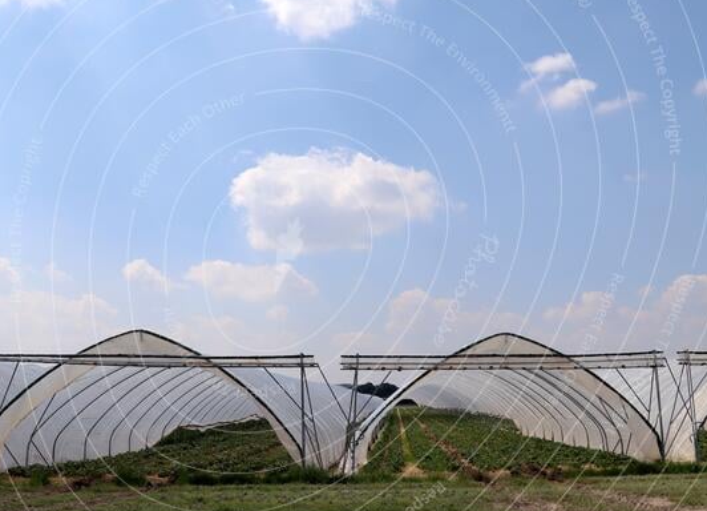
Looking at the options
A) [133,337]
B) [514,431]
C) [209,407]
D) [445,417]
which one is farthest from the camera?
[445,417]

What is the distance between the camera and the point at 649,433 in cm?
2314

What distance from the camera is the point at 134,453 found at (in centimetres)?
2771

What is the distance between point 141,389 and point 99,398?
194 cm

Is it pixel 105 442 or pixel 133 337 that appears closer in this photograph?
pixel 133 337

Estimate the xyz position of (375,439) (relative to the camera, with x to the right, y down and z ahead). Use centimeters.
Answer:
(103, 884, 3678)

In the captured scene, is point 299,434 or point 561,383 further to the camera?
point 561,383

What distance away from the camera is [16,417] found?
2033cm

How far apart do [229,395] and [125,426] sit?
7841 mm

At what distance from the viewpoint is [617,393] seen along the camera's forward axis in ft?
73.4

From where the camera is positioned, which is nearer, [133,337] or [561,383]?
[133,337]

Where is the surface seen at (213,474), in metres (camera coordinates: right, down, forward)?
(-3.75, 5.86, 20.15)

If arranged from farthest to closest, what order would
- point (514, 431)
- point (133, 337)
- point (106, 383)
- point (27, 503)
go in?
point (514, 431) > point (106, 383) > point (133, 337) > point (27, 503)

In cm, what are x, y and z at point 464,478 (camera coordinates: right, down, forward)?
(278, 563, 1952)

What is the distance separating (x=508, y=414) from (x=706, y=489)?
29247mm

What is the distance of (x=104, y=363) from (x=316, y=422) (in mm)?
6710

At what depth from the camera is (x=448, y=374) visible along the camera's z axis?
36.0 meters

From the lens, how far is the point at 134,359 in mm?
20084

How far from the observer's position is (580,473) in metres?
21.0

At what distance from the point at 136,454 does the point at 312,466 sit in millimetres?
9966

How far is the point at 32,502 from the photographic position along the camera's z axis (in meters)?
15.2

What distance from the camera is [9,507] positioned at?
47.9 ft

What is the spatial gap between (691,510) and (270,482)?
30.7 ft
